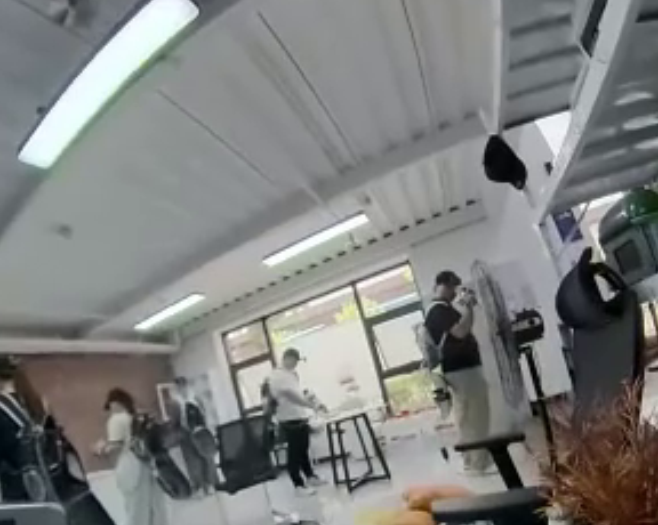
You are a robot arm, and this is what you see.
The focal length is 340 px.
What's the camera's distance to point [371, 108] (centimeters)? 268.0
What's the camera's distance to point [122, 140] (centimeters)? 213.9
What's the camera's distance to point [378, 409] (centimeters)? 405.4
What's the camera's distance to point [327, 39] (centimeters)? 204.4
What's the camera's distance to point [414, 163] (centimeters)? 314.0
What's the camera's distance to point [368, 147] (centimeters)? 310.6
